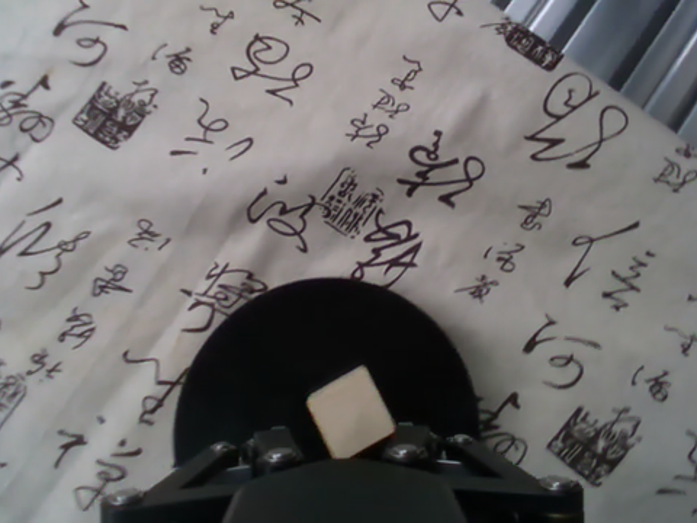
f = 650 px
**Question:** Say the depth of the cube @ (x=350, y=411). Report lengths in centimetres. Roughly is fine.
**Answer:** around 29cm

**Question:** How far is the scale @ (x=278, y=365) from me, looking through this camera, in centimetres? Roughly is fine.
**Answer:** around 32cm

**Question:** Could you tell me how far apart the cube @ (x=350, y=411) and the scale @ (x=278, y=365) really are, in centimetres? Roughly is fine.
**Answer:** around 5cm

